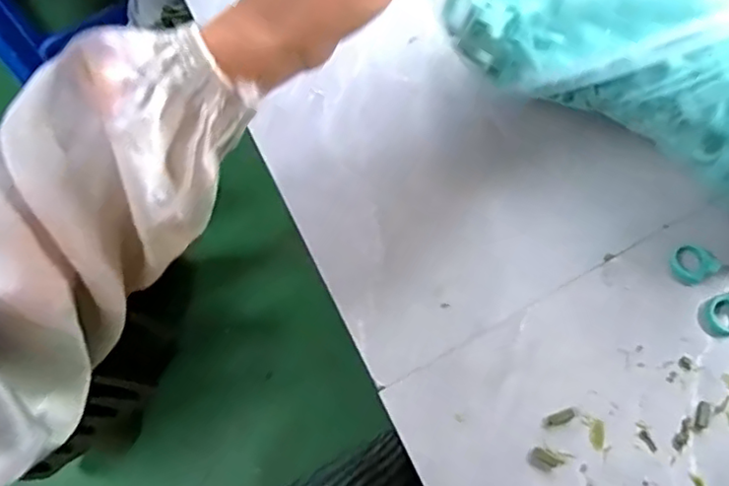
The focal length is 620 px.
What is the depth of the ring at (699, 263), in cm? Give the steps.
Edges: (669, 265), (722, 265)
Real span ~ 3.6 cm
Span in the image = 722 - 669 = 53 px
Depth = focal length * real span / span in the image = 620 * 3.6 / 53 = 42.1 cm
